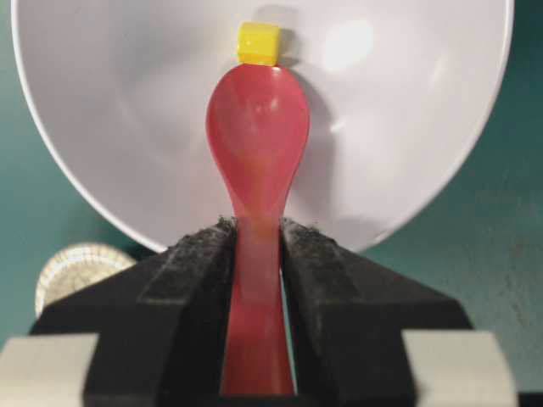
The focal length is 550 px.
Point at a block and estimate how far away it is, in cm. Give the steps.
Pixel: (258, 43)
Edge pixels: (237, 42), (279, 46)
Apparent span = sqrt((279 - 237)^2 + (46 - 42)^2) = 42 px
Real span ≈ 1.6 cm
Distance from the camera = focal length * real span / apparent span = 550 * 1.6 / 42 = 21.0 cm
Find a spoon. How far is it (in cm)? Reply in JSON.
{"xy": [258, 127], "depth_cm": 18.8}
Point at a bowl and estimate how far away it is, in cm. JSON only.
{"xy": [424, 160], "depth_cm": 17.8}
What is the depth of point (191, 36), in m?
0.220
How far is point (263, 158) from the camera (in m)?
0.182
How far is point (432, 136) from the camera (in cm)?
17.9
